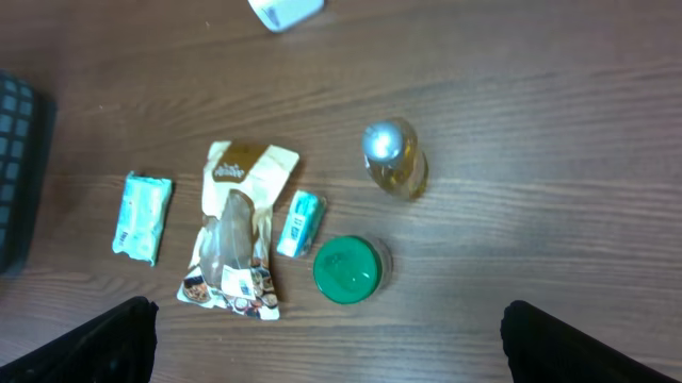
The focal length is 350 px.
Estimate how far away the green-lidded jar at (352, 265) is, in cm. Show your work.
Real size ≈ 6.3 cm
Endpoints: (352, 236), (352, 303)
Size in pixels = 303 - 236 = 67 px
Distance = focal length × real size / size in pixels = 350 × 6.3 / 67 = 32.9 cm
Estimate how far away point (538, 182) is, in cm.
36.5
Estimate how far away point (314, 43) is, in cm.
47.2
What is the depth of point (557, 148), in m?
0.363
